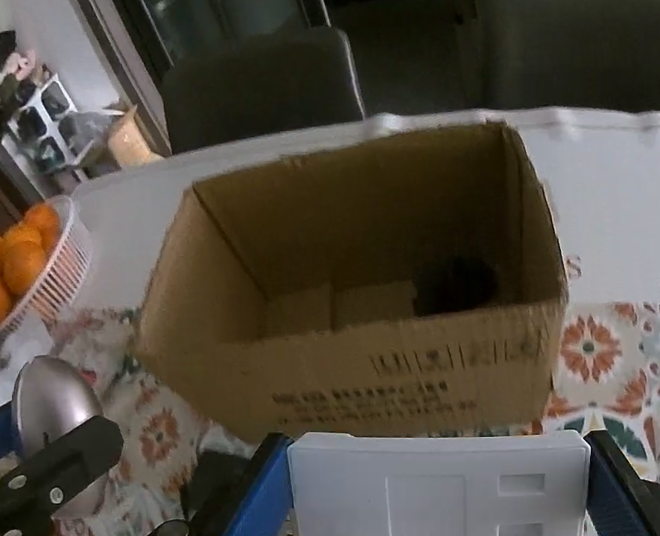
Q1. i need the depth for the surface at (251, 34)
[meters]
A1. 1.52 m

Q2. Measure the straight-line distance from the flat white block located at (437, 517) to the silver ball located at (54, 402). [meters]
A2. 0.13 m

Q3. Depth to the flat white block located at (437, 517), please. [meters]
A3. 0.10 m

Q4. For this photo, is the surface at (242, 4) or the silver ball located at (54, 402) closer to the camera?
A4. the silver ball located at (54, 402)

